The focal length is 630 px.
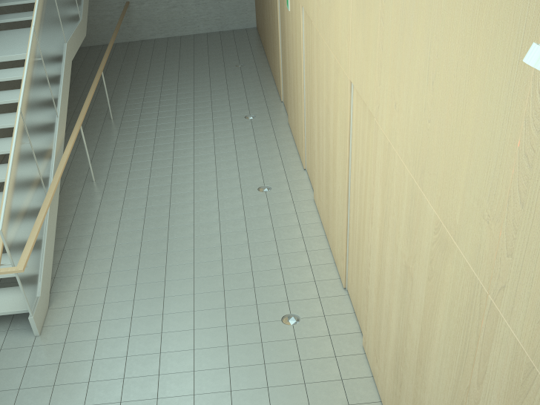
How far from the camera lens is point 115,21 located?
1706 centimetres

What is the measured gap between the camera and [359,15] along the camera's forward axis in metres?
5.21

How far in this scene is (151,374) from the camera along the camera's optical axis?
5505mm

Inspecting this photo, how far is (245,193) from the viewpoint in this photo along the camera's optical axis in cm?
884

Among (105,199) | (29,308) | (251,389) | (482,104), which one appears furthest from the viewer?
(105,199)

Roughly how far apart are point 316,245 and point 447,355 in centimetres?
415

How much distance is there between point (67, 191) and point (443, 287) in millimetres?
7110

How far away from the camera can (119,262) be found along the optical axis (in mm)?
7388

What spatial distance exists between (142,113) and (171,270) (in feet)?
18.5

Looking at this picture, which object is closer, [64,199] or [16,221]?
[16,221]

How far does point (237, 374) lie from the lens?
17.8 ft

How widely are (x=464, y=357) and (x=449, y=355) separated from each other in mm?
225

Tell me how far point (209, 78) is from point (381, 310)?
974 cm

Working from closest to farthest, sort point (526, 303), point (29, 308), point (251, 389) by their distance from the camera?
point (526, 303), point (251, 389), point (29, 308)

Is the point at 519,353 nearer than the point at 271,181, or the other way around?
the point at 519,353

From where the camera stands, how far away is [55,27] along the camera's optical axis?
363 inches

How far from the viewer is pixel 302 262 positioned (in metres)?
7.12

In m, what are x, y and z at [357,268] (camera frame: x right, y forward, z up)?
(0.81, 5.92, -0.60)

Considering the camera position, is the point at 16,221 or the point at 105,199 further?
the point at 105,199

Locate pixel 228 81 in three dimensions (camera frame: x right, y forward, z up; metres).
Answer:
(-0.83, 13.54, 2.27)

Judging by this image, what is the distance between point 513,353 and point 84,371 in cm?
420

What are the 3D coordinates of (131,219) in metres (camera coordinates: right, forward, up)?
(-1.79, 8.37, -0.22)

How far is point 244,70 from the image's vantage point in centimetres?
1410
